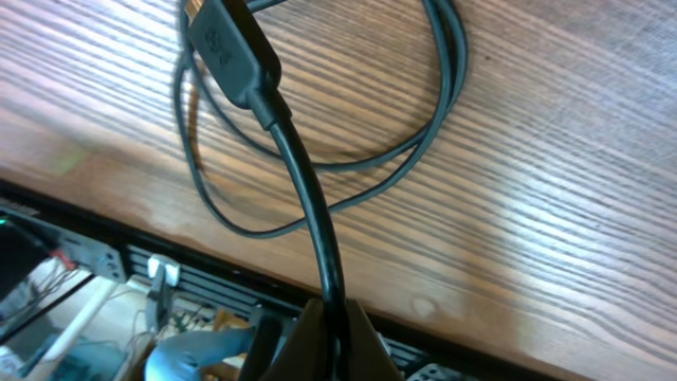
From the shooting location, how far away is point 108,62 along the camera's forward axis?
0.201 meters

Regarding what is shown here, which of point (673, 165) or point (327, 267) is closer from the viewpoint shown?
point (327, 267)

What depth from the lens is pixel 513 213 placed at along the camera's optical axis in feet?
0.692

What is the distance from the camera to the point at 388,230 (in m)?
0.245

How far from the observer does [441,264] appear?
25.8 cm

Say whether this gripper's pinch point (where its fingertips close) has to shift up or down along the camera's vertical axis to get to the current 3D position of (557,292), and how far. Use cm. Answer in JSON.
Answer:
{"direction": "down", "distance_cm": 4.1}

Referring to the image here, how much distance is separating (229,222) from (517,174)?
20.8 centimetres

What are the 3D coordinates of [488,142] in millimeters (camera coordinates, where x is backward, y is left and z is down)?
(-183, -82, -25)

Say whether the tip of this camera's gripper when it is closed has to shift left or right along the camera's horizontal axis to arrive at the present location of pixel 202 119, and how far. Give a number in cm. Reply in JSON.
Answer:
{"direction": "left", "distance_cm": 8.3}

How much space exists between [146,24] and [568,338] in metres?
0.381

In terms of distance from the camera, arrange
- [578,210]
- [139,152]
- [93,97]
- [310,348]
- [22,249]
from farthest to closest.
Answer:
[22,249] > [139,152] > [93,97] > [578,210] > [310,348]

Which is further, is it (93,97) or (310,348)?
(93,97)

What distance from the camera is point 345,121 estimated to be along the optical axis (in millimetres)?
193

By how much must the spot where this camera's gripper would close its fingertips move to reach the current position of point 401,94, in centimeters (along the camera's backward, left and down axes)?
(-8.1, -3.4, -8.3)

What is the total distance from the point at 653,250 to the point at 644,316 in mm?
77

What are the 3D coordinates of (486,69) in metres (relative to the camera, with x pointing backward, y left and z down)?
(-0.159, -0.070, -0.056)

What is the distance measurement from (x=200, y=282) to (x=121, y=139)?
0.149 metres

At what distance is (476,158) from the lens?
0.191 meters

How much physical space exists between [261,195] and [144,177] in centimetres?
9.7

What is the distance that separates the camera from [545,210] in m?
0.204

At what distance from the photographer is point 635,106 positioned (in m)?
0.155

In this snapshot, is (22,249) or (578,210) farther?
(22,249)

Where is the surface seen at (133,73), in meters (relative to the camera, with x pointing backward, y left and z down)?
(-0.202, 0.119, -0.069)

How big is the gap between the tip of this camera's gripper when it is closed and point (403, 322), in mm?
259

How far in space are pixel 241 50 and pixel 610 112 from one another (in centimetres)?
17.1

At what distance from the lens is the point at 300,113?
196 mm

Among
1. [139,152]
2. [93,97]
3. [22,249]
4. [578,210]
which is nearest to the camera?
[578,210]
